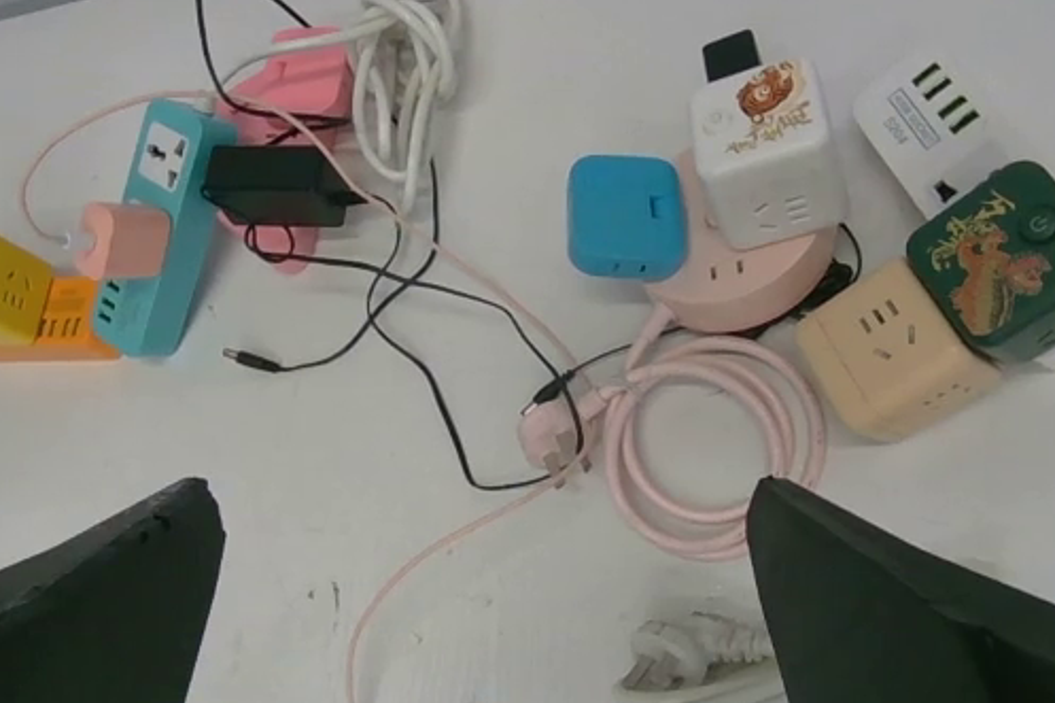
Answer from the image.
If you tore the picture into two strips with a vertical tear separating the white USB charger from the white cube seen at [767, 124], which strip would the white cube seen at [767, 124] be on, the left or right strip? Answer in JSON.
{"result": "left"}
A crop window is centered on the white cube seen at [767, 124]. To re-center it on the pink plug seen at [115, 241], which way should it slide, right or left? Answer in JSON.
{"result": "left"}
To tow the beige cube socket seen at [886, 353] farther from the black adapter, which way should the robot drag it, left or right? Answer in JSON.
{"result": "right"}
Suppose the pink round socket seen at [750, 281] is rotated so it points at the white USB charger. Does it then point right or left in the camera's view? Answer in JSON.
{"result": "right"}
Would the right arm have the shorter reach to the pink round socket seen at [750, 281], if arms stood at the photo's left and right edges? Answer in JSON.
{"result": "yes"}
If a box is put right beside the blue plug seen at [627, 217] on its right-hand side in the picture, is it horizontally closer to the green cube seen at [1011, 262] than the blue plug seen at [627, 217] is? Answer in JSON.
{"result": "yes"}
